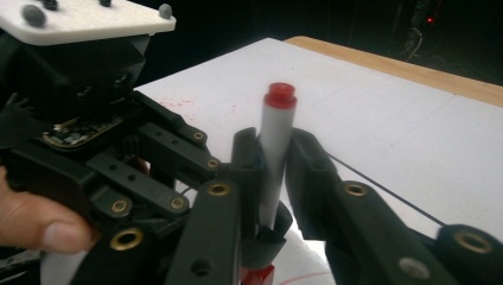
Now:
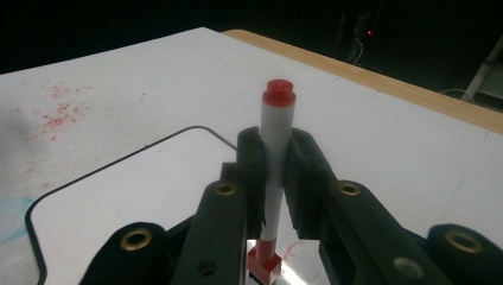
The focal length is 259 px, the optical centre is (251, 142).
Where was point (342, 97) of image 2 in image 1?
[416, 103]
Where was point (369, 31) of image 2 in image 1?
[429, 18]
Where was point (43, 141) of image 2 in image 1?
hidden
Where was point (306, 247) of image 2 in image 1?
hidden
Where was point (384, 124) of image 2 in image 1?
[464, 128]
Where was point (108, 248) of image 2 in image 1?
on the gripper
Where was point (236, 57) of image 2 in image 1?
[306, 66]
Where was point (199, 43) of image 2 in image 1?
[269, 54]
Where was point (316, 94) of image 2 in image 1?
[389, 100]
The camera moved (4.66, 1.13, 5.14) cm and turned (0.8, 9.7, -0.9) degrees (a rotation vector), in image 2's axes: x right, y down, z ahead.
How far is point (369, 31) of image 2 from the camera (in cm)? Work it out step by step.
Match in image 1: (429, 18)
Lens distortion: small
Corrected for the turn = (429, 18) rotated by (-0.8, -9.7, 0.9) degrees = (371, 36)
Disparity in y = 36 − 31 = 5 px, too small to triangulate
Estimated depth ≈ 169.0 cm
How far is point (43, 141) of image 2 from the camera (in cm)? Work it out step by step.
Match in image 1: hidden, so can't triangulate
Estimated depth ≈ 25.4 cm
